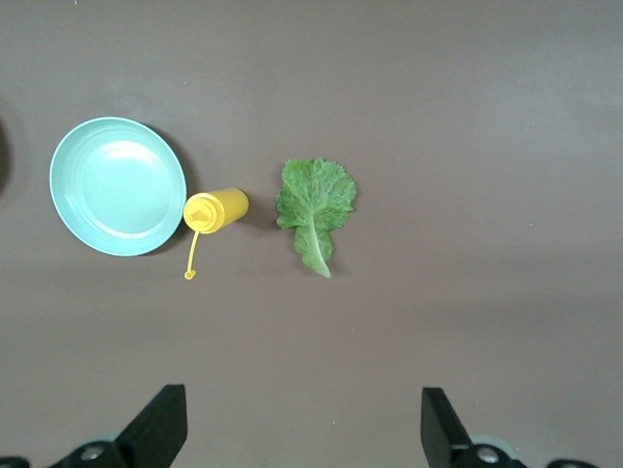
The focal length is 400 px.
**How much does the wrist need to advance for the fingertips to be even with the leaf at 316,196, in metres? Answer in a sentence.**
Measured along the approach axis, the fingertips are short of the leaf at 316,196 by 0.43 metres.

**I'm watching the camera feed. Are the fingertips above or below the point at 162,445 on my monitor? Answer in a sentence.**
In the photo, the fingertips are above the point at 162,445.

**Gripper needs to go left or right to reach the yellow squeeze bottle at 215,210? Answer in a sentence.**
From the hand's current position, the yellow squeeze bottle at 215,210 is to the left.

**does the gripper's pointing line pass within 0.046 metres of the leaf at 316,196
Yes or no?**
no

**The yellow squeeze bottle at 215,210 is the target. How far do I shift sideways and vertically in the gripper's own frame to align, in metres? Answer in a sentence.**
The in-plane displacement from the gripper axis to the yellow squeeze bottle at 215,210 amounts to 0.12 metres to the left and 0.07 metres up.

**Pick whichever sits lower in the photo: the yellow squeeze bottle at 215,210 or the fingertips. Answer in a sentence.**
The fingertips are lower in the photo.

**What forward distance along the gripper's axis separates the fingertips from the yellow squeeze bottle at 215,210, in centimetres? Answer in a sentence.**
In the gripper's forward direction, the gap from the tips to the yellow squeeze bottle at 215,210 measures 30 centimetres.

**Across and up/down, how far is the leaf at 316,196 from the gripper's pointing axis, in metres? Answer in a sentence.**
The sideways and vertical offset from the gripper's axis to the leaf at 316,196 is 0.01 metres to the left and 0.09 metres up.

